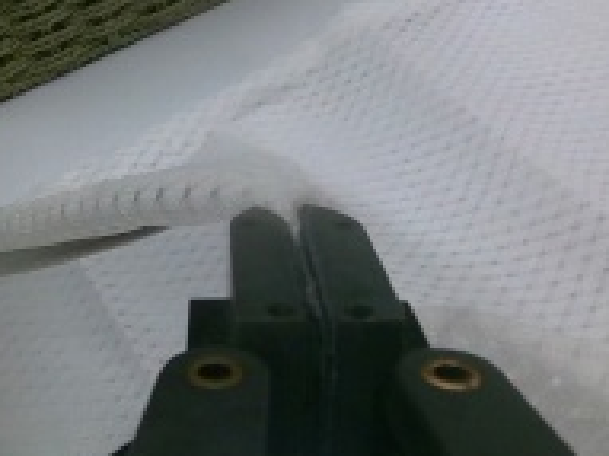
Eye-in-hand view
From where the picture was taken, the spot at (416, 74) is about 11.6 inches away.
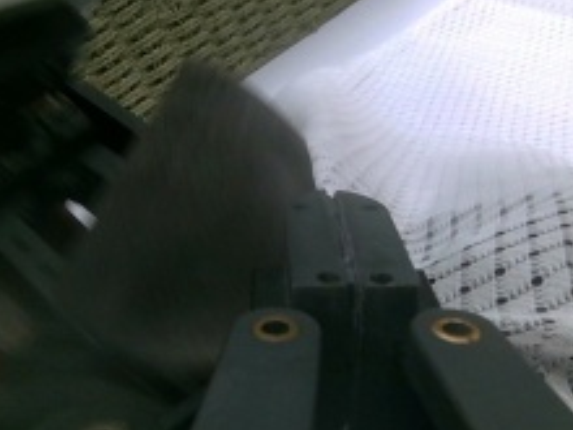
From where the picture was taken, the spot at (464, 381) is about 2.4 inches away.
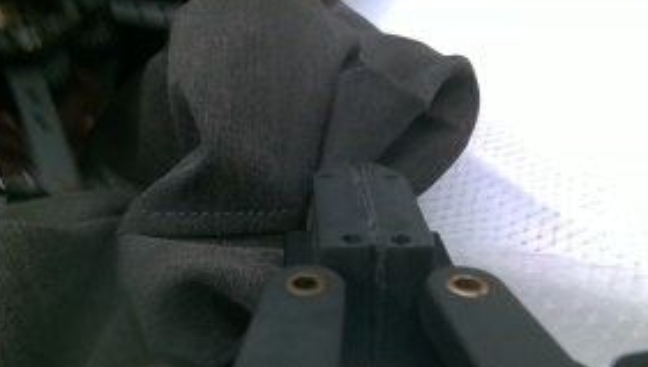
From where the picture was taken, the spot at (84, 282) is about 5.7 inches away.
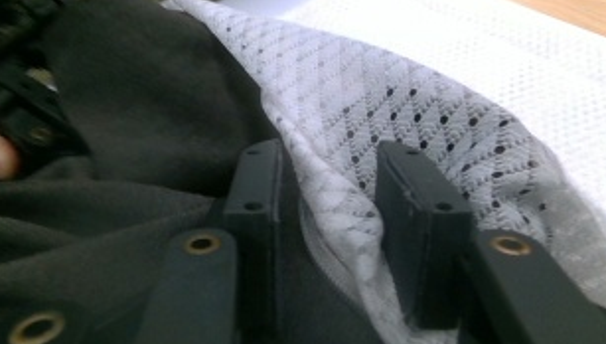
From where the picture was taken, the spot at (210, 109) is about 5.9 inches away.
